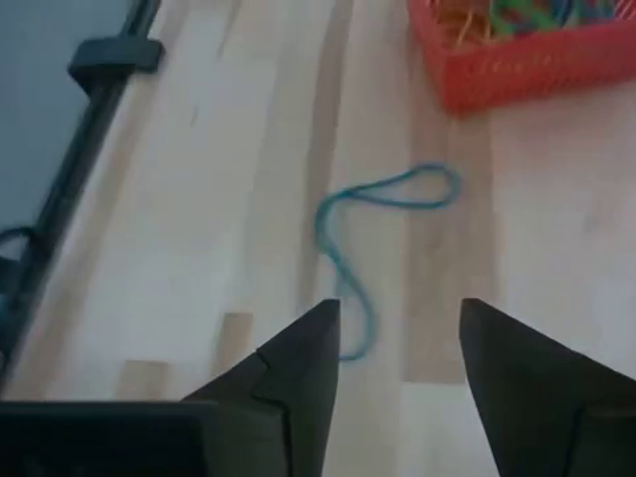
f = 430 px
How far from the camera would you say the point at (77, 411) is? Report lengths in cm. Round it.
Around 4 centimeters.
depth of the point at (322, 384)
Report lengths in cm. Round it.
Approximately 8 centimeters.
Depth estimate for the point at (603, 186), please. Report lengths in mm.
Somewhere near 214 millimeters.
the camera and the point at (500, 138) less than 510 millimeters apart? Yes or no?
Yes
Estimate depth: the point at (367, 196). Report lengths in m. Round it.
I'd say 0.23 meters.
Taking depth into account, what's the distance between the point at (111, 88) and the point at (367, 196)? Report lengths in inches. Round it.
Approximately 7 inches.
